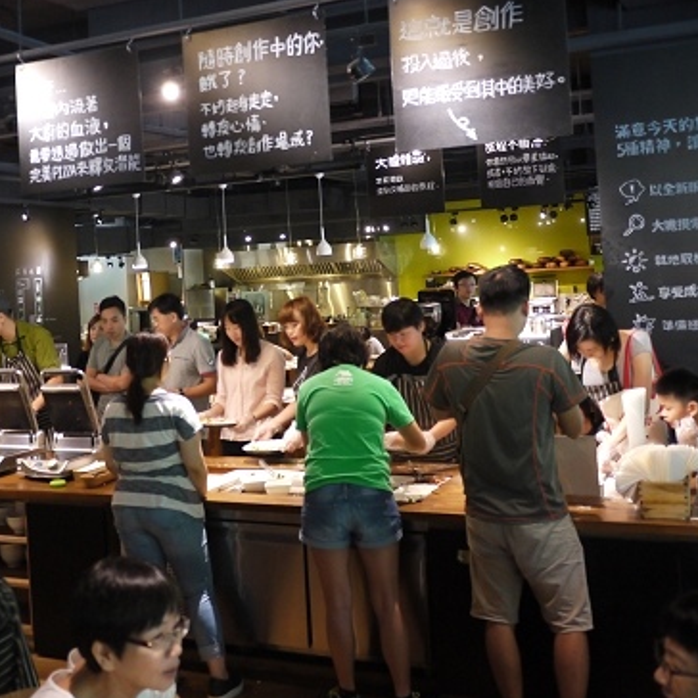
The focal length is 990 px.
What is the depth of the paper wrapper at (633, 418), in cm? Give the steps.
Endpoints: (634, 388), (637, 446)
Actual span: about 22.9 cm
Span in the image = sqrt((637 - 634)^2 + (446 - 388)^2) = 58 px
Distance from the camera = focal length * actual span / span in the image = 990 * 22.9 / 58 = 390.9 cm
